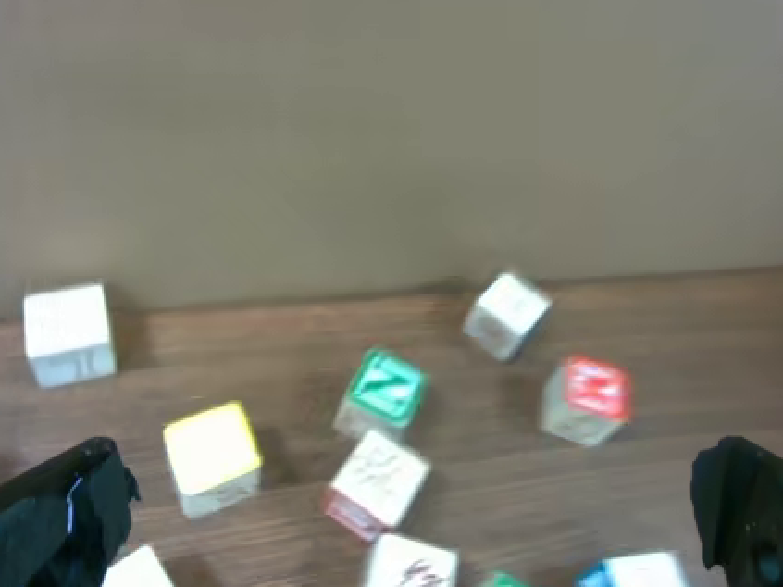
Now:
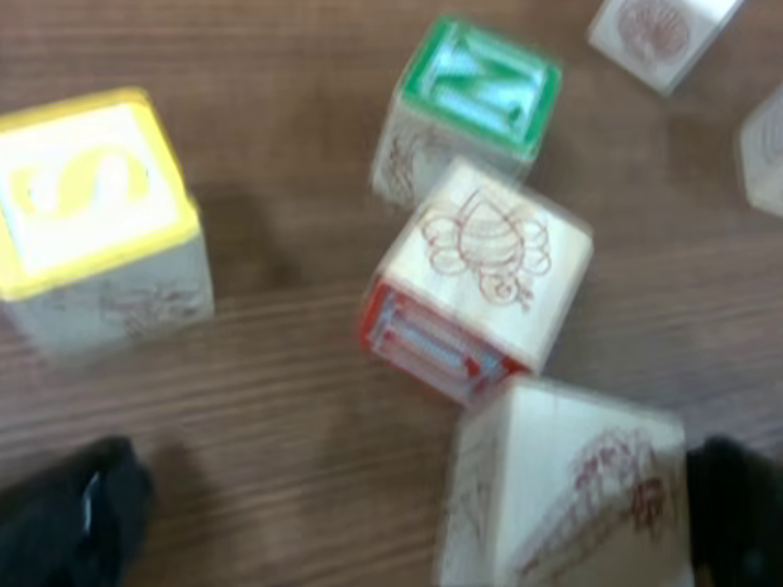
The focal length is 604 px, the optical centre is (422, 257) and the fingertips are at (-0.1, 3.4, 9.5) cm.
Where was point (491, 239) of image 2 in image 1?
[381, 467]
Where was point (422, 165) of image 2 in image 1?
[358, 423]
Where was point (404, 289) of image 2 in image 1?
[341, 491]
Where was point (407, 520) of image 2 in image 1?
out of view
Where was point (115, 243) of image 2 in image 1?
[227, 474]
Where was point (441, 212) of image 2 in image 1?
[360, 454]
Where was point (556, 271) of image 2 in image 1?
[409, 482]
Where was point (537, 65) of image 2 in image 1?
[415, 375]
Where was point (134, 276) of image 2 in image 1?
[229, 485]
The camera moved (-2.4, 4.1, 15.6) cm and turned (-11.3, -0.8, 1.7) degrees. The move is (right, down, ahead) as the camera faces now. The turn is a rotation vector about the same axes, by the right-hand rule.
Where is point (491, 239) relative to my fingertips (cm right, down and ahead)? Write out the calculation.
Same point in image 1: (381, 467)
Lens distortion: small
Without the rotation = (381, 467) rotated by (11.3, 0.8, -1.7) degrees = (395, 341)
Disparity in y = 341 - 239 = 102 px
Pixels from centre = 341 - 257 = 84 px
Depth = (focal length × move down - pixels from centre × move ahead) / disparity = (604 × 4.1 - 84 × 15.6) / 102 = (2476.4 - 1310.4) / 102 = 1166 / 102 = 11.4 cm
Right of the camera = (x - centre x) × depth / focal length = (491 - 422) × 11.4 / 604 = 1.3 cm
Down from the camera = (y - centre y) × depth / focal length = (239 - 257) × 11.4 / 604 = -0.3 cm
Offset = (right, down, depth) - fingertips = (1.3, -0.3, 11.4) - (-0.1, 3.4, 9.5) = (1.4, -3.7, 1.9) cm
Between the fingers? no
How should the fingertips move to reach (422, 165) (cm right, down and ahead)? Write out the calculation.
Same point in image 1: (358, 423)
Lens distortion: small
Without the rotation = (358, 423) rotated by (11.3, 0.8, -1.7) degrees = (372, 301)
Disparity in y = 301 - 165 = 136 px
Pixels from centre = 301 - 257 = 44 px
Depth = (focal length × move down - pixels from centre × move ahead) / disparity = (604 × 4.1 - 44 × 15.6) / 136 = (2476.4 - 686.4) / 136 = 1790 / 136 = 13.2 cm
Right of the camera = (x - centre x) × depth / focal length = (422 - 422) × 13.2 / 604 = 0.0 cm
Down from the camera = (y - centre y) × depth / focal length = (165 - 257) × 13.2 / 604 = -2.0 cm
Offset = (right, down, depth) - fingertips = (0.0, -2.0, 13.2) - (-0.1, 3.4, 9.5) = (0.1, -5.4, 3.7) cm
Between the fingers? no
